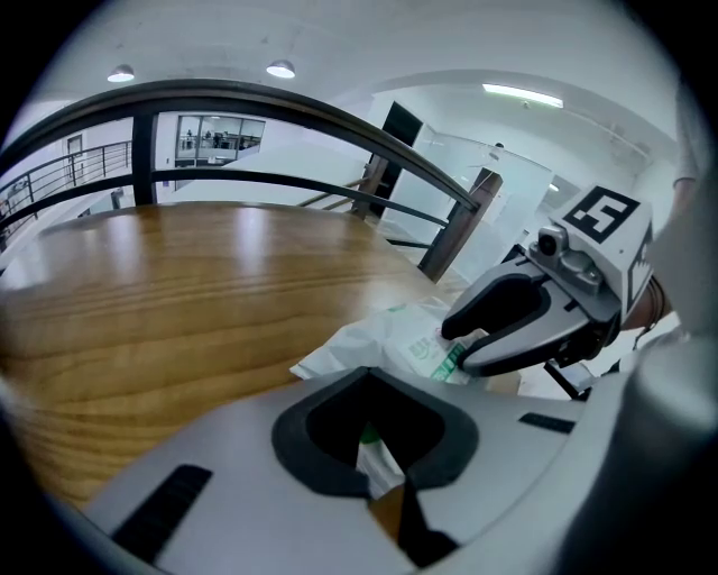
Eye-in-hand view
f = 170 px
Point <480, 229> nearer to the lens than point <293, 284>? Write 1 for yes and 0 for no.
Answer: 0
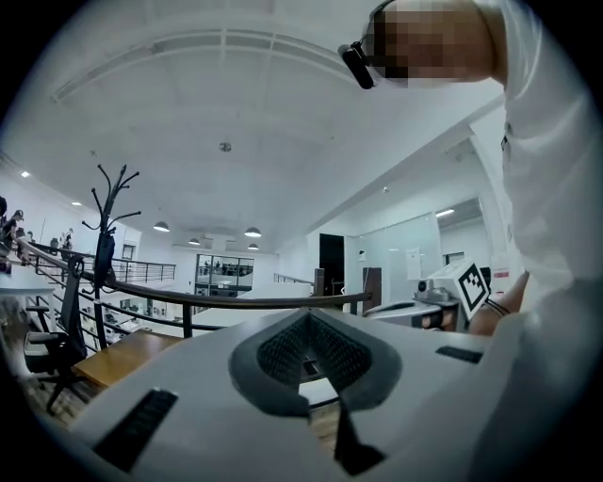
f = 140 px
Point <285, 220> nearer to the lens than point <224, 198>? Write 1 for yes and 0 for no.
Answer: 0
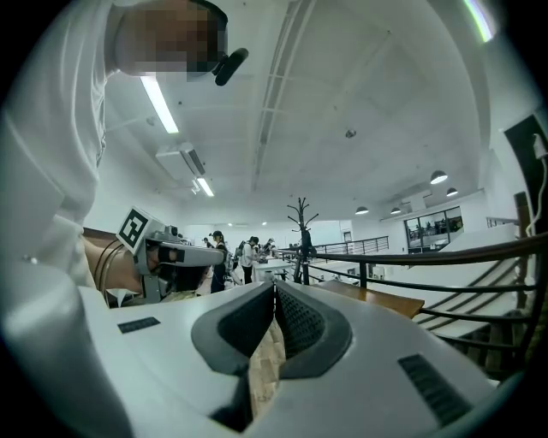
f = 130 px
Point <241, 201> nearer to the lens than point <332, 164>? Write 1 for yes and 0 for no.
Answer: 0
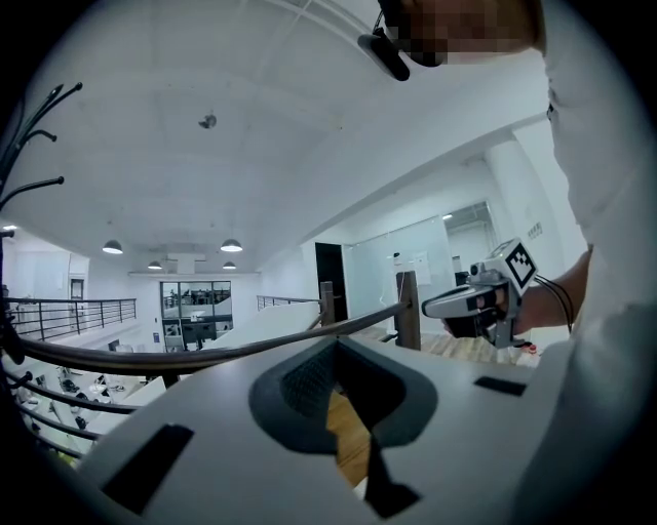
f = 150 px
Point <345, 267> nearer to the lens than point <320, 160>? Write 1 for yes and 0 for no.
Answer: 0
